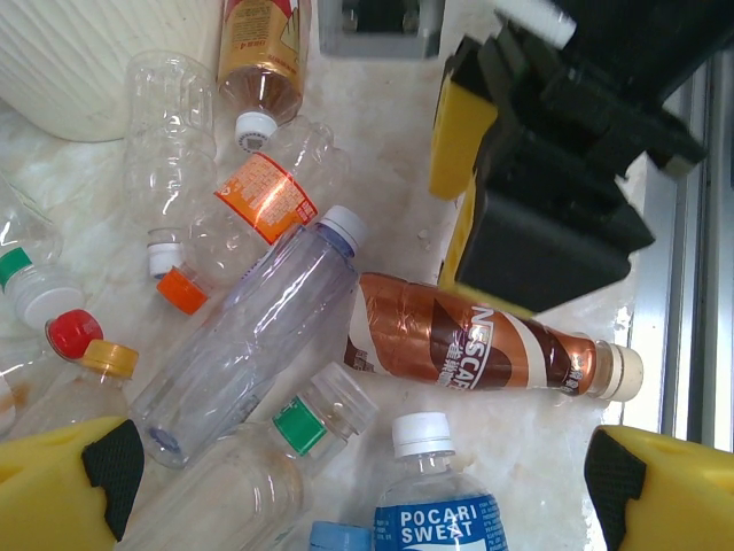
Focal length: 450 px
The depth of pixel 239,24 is 34.2cm.
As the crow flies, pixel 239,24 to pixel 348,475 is 33.1cm.
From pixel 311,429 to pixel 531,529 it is 13.4cm.
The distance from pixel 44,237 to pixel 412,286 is 28.6cm.
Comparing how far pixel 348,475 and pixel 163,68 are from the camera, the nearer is pixel 348,475.
